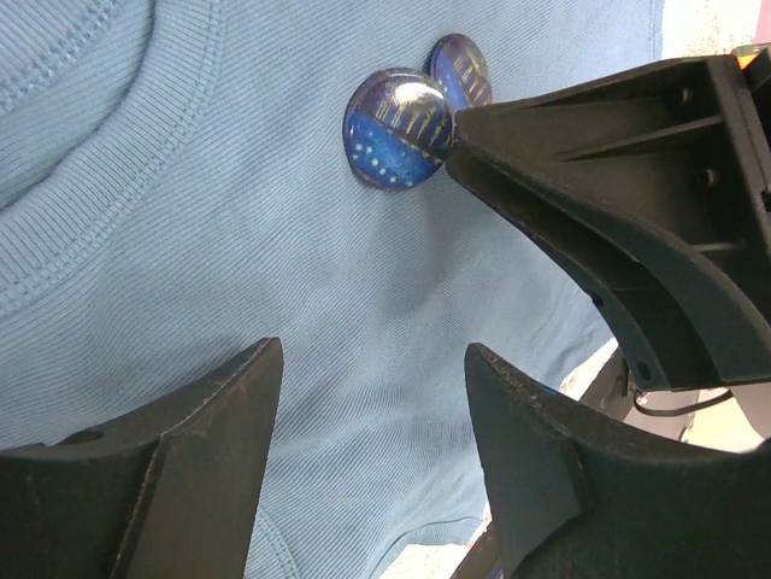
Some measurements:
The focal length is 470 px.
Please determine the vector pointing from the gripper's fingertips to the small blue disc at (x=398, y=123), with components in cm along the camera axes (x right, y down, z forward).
(0.9, -8.0, 2.2)

